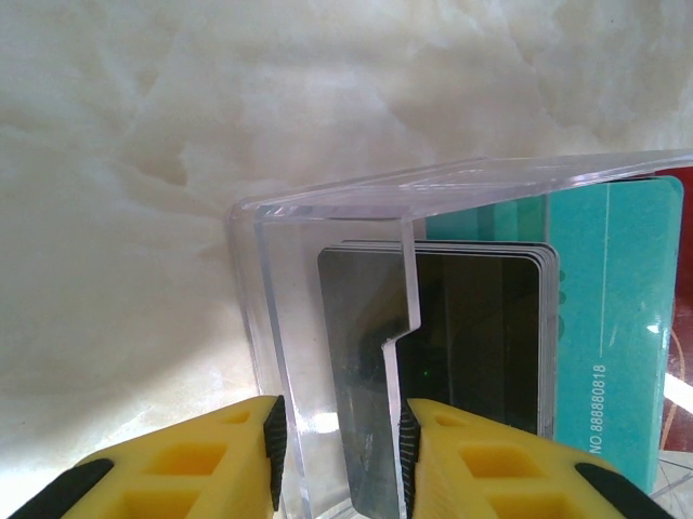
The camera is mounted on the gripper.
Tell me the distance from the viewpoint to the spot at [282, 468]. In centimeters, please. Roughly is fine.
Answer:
9 cm
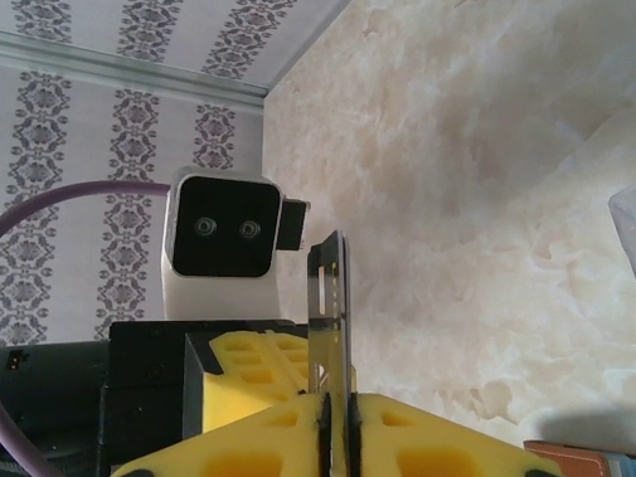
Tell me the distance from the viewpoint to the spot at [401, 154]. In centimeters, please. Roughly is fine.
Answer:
46 cm
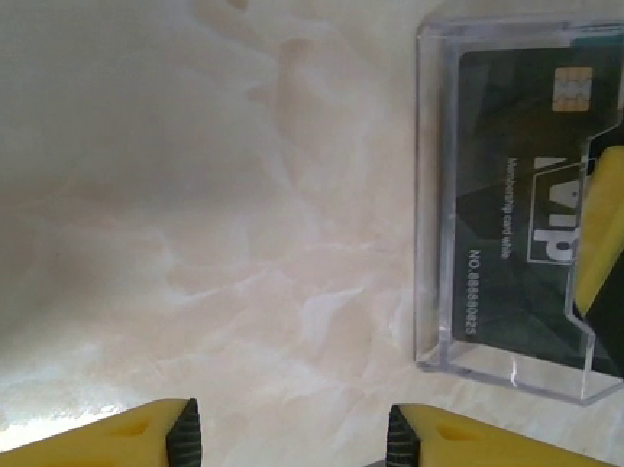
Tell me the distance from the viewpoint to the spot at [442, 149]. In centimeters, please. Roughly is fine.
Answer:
17 cm
